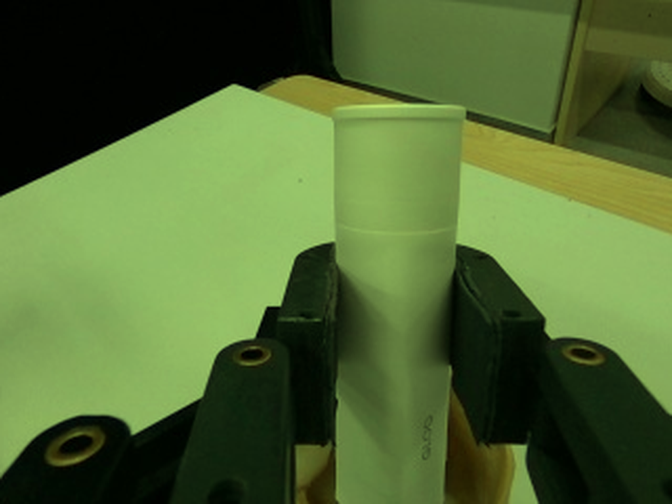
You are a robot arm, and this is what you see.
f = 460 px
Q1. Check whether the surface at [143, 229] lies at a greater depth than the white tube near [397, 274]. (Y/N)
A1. Y

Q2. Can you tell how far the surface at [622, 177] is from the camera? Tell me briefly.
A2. It's about 36.5 centimetres away.

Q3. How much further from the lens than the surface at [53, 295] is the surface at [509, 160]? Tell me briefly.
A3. Estimated 7.9 centimetres.

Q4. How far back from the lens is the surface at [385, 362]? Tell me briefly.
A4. Roughly 8.9 centimetres from the viewpoint.

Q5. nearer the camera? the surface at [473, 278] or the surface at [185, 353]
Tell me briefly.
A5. The surface at [473, 278], by the look of it.

